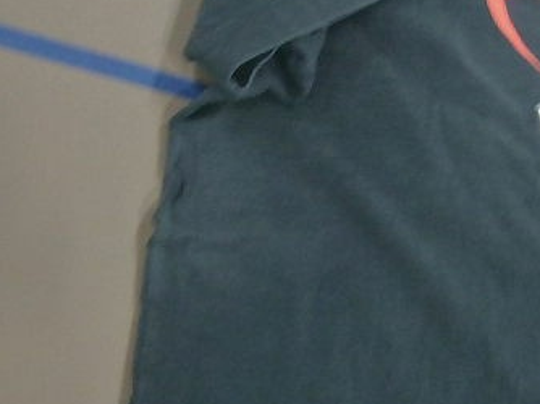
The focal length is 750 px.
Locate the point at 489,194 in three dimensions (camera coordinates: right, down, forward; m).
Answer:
(0.111, -0.004, 0.375)

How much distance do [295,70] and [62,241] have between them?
5.13 inches

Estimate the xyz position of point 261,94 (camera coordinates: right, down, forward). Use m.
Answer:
(-0.004, -0.049, 0.349)

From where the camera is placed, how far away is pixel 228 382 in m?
0.315

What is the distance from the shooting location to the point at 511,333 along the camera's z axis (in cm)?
35.6

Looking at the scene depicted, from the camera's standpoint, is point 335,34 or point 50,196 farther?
point 335,34

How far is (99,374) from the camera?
300 mm

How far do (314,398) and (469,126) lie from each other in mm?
160

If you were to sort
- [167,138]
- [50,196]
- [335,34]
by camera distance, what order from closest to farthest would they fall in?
[50,196], [167,138], [335,34]

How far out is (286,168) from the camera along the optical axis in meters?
0.346

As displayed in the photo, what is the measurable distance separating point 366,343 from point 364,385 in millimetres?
19

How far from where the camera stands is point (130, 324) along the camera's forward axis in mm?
308

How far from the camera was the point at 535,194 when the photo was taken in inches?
15.10

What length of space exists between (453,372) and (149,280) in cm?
14.6

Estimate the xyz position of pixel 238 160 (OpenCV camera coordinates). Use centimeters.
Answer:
(-1.4, -1.8, 34.1)

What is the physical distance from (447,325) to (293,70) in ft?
0.463

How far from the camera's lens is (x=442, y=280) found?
0.357 m

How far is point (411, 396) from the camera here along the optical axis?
1.100ft

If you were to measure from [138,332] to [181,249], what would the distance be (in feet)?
0.127

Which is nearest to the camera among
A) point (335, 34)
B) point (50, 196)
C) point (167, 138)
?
point (50, 196)

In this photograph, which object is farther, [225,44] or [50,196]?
[225,44]

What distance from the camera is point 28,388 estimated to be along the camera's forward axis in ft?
0.957

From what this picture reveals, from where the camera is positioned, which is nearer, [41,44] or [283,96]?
[41,44]
